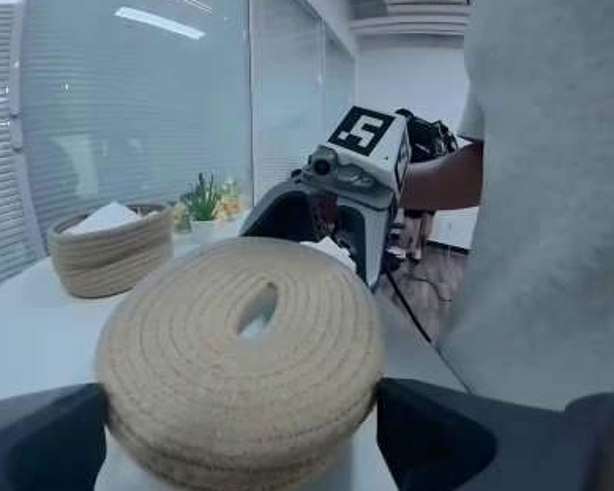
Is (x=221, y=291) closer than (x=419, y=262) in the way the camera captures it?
Yes

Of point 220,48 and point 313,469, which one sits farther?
point 220,48

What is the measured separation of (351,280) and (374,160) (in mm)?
137

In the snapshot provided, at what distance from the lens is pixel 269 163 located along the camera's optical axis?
1.461 meters

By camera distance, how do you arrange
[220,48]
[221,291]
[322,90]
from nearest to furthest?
[221,291] → [220,48] → [322,90]

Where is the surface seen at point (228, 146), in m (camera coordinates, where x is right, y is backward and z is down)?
(-0.378, -1.114, -0.511)

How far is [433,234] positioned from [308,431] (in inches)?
141.49

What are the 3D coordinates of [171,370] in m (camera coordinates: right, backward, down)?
(-0.055, -0.080, 0.052)

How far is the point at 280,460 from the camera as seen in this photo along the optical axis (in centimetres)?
6.7

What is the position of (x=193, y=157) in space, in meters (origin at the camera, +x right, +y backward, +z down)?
(-0.478, -0.932, -0.399)

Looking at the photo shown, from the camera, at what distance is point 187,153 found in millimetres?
899

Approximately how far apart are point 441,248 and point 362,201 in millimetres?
3483

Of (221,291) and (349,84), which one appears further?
(349,84)

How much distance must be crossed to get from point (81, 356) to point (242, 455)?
181 mm

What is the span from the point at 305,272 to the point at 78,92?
89.0 centimetres

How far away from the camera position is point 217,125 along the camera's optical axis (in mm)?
1018

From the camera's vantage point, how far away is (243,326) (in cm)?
10.9

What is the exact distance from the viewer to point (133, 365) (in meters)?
0.076

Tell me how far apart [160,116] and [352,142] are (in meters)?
0.870

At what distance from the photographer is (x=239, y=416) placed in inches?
2.85

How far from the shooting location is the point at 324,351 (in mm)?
103

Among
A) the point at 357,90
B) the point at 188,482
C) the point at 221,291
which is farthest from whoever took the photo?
the point at 357,90

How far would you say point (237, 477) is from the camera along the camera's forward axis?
0.061 metres
